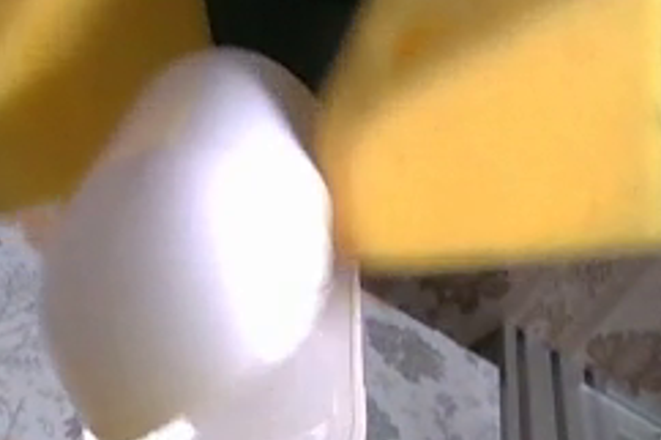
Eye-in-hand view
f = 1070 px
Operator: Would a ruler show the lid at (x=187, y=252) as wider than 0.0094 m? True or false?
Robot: True
